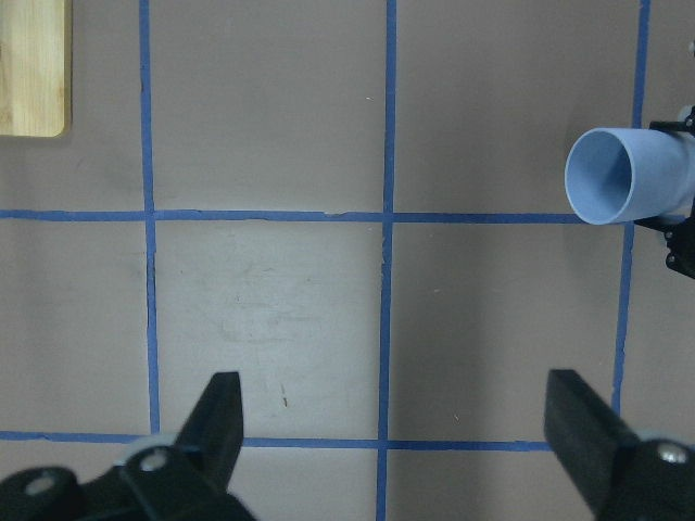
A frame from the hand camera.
| the spot at pixel (39, 261)–the spot at pixel (304, 53) distance (mm) | 339 |
| range to the spot at pixel (209, 417) (mm) | 115 |
| depth of the spot at pixel (45, 97) (mm) | 489 |
| the spot at pixel (39, 261) depth from viewpoint (mm) | 511 |
